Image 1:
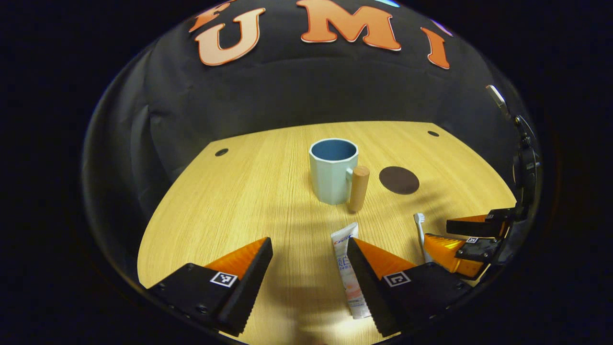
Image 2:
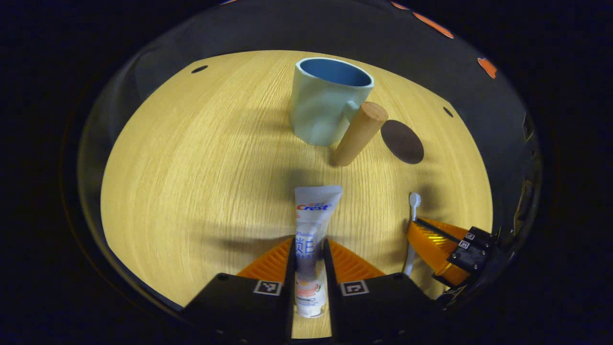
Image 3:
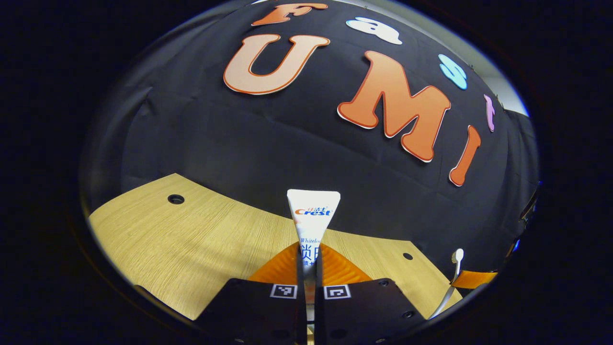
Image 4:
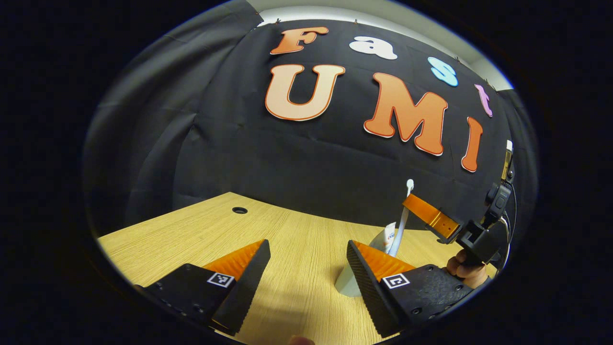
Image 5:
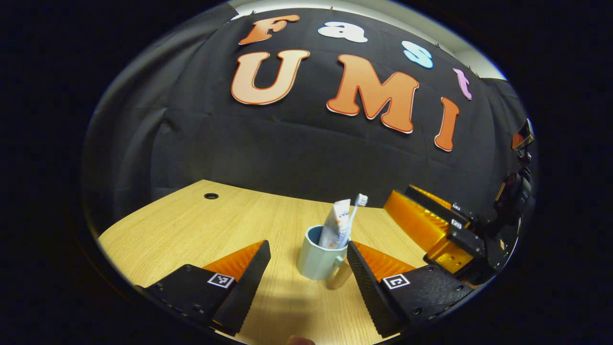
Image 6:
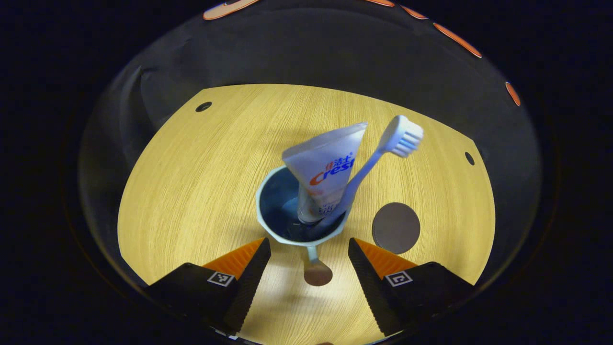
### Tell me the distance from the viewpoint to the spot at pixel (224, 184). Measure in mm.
Around 256 mm

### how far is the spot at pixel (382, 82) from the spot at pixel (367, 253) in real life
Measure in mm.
Around 479 mm

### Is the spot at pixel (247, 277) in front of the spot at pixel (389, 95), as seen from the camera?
Yep

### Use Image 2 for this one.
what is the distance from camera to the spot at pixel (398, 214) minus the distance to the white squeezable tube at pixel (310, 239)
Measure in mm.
Around 53 mm

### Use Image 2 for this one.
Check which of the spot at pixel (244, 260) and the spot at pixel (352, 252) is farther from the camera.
The spot at pixel (244, 260)

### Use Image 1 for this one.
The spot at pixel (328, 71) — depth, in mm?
Around 438 mm

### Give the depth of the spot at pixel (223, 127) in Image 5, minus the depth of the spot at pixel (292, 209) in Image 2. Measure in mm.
419 mm

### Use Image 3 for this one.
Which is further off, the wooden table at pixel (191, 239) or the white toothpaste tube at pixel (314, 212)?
The wooden table

